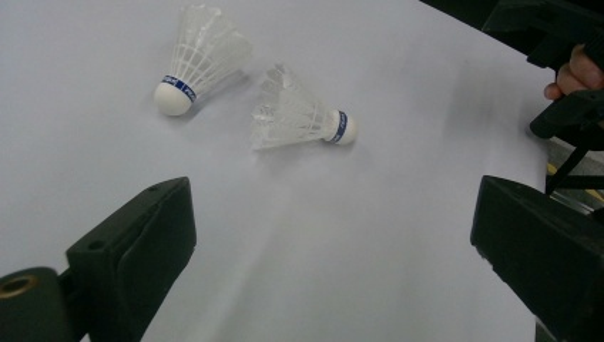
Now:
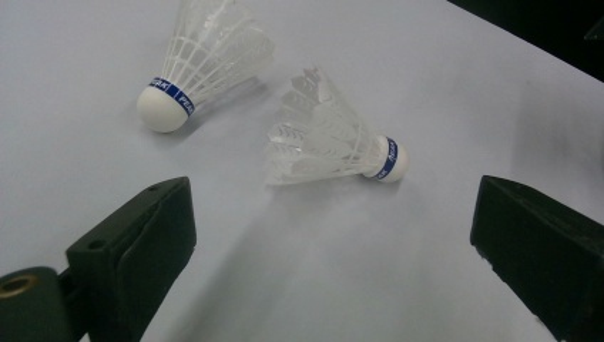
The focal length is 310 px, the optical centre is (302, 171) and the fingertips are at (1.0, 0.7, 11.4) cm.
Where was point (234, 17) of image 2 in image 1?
[221, 28]
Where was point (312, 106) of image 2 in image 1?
[279, 91]
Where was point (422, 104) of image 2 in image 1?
[374, 84]
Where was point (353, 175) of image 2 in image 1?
[317, 140]
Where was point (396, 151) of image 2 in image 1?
[346, 120]
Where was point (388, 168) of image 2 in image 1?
[341, 133]
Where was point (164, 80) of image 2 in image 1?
[173, 77]
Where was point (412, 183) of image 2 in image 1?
[363, 145]
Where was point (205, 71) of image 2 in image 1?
[202, 69]
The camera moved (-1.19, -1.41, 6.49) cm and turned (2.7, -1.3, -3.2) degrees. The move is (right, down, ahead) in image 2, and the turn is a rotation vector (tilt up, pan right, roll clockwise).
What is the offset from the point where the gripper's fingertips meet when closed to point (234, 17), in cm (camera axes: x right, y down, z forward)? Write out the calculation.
Match in image 1: (221, 28)
Lens distortion: small
Without the rotation = (221, 28) rotated by (-2.7, 1.3, 3.2) degrees = (238, 42)
Shift in y = 42 − 17 = 25 px
Pixels from centre = 42 − 171 = -129 px
Depth = (focal length × move down − pixels from centre × move ahead) / shift = (310 × (-1.41) − (-129) × 6.49) / 25 = (-437.1 − (-837.21)) / 25 = 400.11 / 25 = 16.0 cm
Right of the camera = (x − centre x) × depth / focal length = (234 − 302) × 16.0 / 310 = -3.5 cm
Down from the camera = (y − centre y) × depth / focal length = (17 − 171) × 16.0 / 310 = -7.9 cm
From the fingertips = (right, down, depth) − fingertips = (-3.5, -7.9, 16.0) − (1.0, 0.7, 11.4) = (-4.5, -8.6, 4.6) cm
Is that point where the fingertips would close? no
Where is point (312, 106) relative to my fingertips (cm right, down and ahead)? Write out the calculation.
Match in image 1: (279, 91)
Lens distortion: small
Without the rotation = (279, 91) rotated by (-2.7, 1.3, 3.2) degrees = (290, 106)
Shift in x = 290 − 312 = -22 px
Pixels from centre = 290 − 302 = -12 px
Depth = (focal length × move right − pixels from centre × move ahead) / shift = (310 × (-1.19) − (-12) × 6.49) / (-22) = (-368.9 − (-77.88)) / (-22) = -291.02 / (-22) = 13.2 cm
Right of the camera = (x − centre x) × depth / focal length = (312 − 302) × 13.2 / 310 = 0.4 cm
Down from the camera = (y − centre y) × depth / focal length = (106 − 171) × 13.2 / 310 = -2.8 cm
From the fingertips = (right, down, depth) − fingertips = (0.4, -2.8, 13.2) − (1.0, 0.7, 11.4) = (-0.6, -3.5, 1.8) cm
Is that point where the fingertips would close? no
